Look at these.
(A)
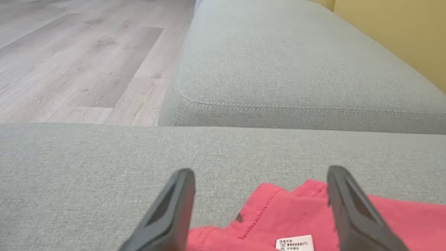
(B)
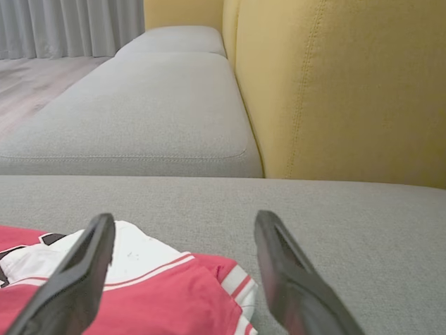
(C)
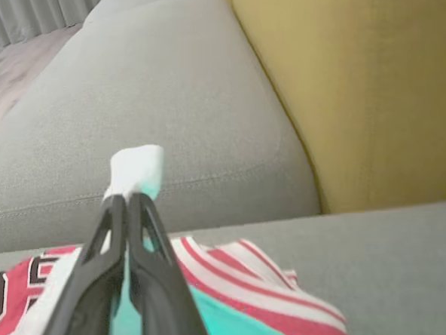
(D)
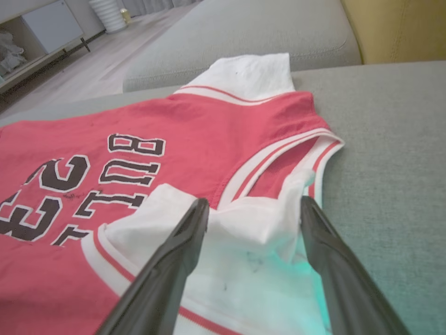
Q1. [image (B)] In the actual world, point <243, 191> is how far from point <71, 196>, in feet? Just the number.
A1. 0.7

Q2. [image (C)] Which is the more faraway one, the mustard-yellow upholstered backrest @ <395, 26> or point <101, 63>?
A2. point <101, 63>

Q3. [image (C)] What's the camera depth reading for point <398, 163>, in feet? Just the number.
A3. 1.4

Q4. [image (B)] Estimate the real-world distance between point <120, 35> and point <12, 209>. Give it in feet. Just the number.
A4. 12.2

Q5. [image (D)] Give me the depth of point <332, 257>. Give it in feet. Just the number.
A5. 0.2

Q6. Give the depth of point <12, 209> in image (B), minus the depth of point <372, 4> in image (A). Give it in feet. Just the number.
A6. -2.4

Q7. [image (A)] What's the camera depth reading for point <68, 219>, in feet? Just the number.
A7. 0.9

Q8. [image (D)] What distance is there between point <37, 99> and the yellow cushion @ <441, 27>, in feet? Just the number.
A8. 8.0

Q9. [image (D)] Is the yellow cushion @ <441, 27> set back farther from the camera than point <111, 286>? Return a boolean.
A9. True

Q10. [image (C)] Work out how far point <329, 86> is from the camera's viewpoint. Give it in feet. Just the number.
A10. 1.4

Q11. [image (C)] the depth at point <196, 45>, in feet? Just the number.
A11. 2.6

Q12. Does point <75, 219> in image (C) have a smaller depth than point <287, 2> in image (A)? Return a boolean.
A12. True

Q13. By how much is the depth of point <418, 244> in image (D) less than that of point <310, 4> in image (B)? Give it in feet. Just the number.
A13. 1.5

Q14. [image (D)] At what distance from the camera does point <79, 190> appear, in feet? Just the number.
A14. 0.7

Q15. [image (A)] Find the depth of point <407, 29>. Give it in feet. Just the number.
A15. 2.8

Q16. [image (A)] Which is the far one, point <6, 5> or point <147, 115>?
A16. point <6, 5>

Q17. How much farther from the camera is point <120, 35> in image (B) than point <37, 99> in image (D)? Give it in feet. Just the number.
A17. 5.8

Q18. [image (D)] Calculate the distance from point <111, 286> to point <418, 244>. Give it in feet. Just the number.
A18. 0.5

